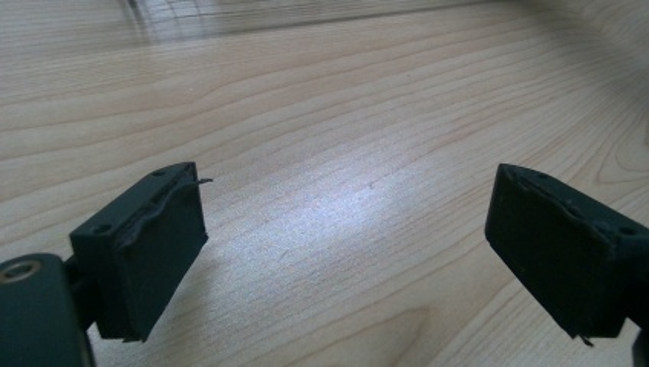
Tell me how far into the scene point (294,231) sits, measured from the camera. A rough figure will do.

Its depth is about 13 centimeters.

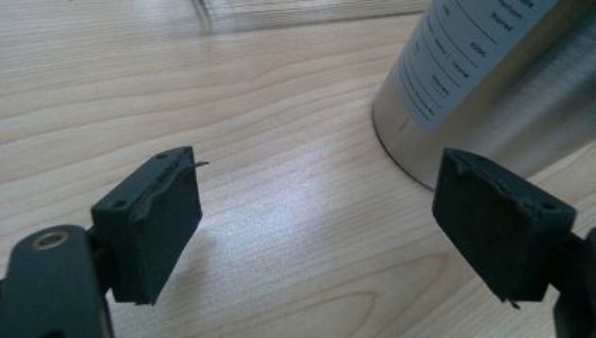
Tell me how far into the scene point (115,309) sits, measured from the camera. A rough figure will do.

Its depth is about 10 centimeters.

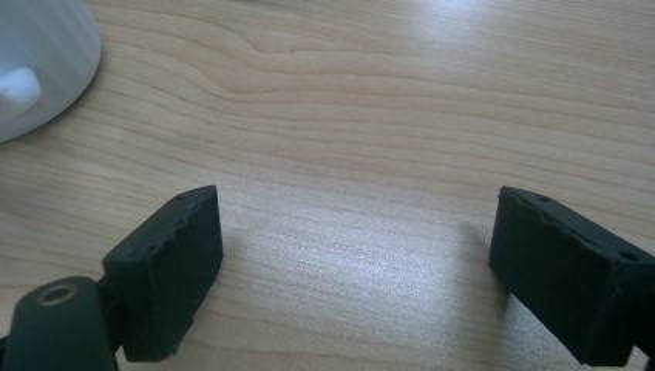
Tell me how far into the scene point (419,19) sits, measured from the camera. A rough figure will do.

Its depth is about 16 centimeters.

